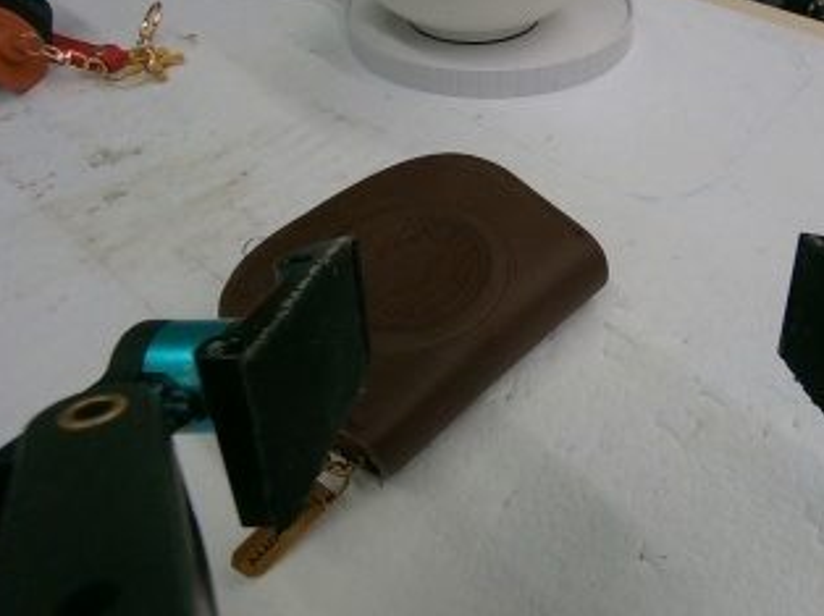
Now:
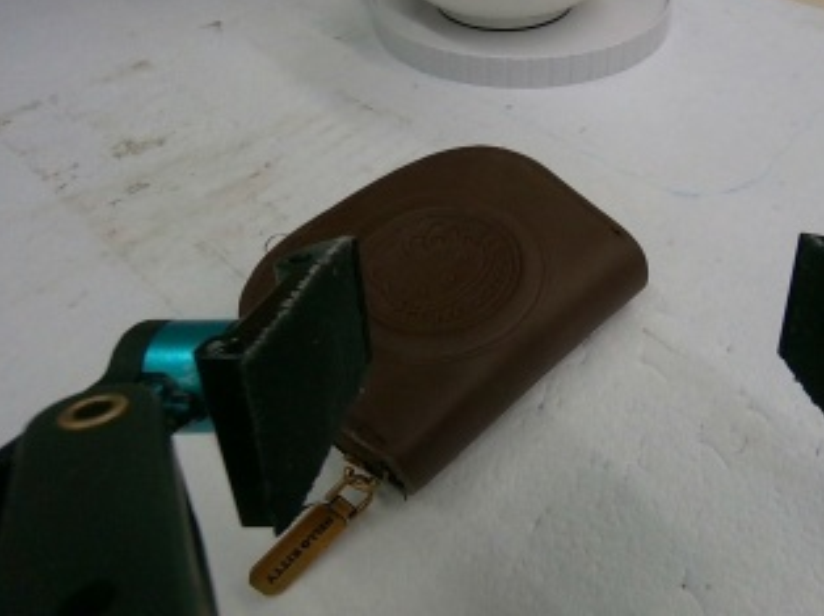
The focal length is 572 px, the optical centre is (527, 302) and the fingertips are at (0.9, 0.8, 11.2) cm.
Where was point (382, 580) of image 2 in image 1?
[359, 560]
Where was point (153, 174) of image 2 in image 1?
[130, 183]
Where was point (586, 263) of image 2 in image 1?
[550, 262]
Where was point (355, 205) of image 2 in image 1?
[330, 210]
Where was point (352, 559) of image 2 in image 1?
[330, 541]
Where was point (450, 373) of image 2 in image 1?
[421, 364]
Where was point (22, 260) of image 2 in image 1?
[0, 267]
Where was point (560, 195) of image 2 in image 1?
[526, 199]
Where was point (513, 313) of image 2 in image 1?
[480, 308]
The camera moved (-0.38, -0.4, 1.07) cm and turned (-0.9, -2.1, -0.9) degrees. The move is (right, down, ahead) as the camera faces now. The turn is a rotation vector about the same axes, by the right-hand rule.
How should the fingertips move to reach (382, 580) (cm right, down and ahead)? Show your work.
Match in image 1: (359, 560)
Lens distortion: small
With the camera's turn undone = (359, 560) rotated by (0.9, 2.1, 0.9) degrees = (379, 544)
Disparity in y = 544 - 580 = -36 px
Pixels from centre = 544 - 302 = 242 px
Depth = (focal length × move down - pixels from centre × move ahead) / disparity = (572 × (-0.4) - 242 × 1.07) / (-36) = (-228.8 - 258.94) / (-36) = -487.74 / (-36) = 13.5 cm
Right of the camera = (x - centre x) × depth / focal length = (382 - 527) × 13.5 / 572 = -3.4 cm
Down from the camera = (y - centre y) × depth / focal length = (580 - 302) × 13.5 / 572 = 6.6 cm
From the fingertips = (right, down, depth) - fingertips = (-3.4, 6.6, 13.5) - (0.9, 0.8, 11.2) = (-4.3, 5.8, 2.3) cm
If I closed now, would that point be between the fingertips? no
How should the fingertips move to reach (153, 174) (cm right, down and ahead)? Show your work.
Match in image 1: (130, 183)
Lens distortion: small
With the camera's turn undone = (130, 183) rotated by (0.9, 2.1, 0.9) degrees = (161, 171)
Disparity in x = 161 - 153 = 8 px, too small to triangulate
Depth ≈ 22.9 cm
Right of the camera ≈ -15.2 cm
Down from the camera ≈ -5.2 cm
From the fingertips = (right, down, depth) - fingertips = (-15.2, -5.2, 22.9) - (0.9, 0.8, 11.2) = (-16.1, -6.0, 11.7) cm
If I closed now, would that point be between the fingertips? no
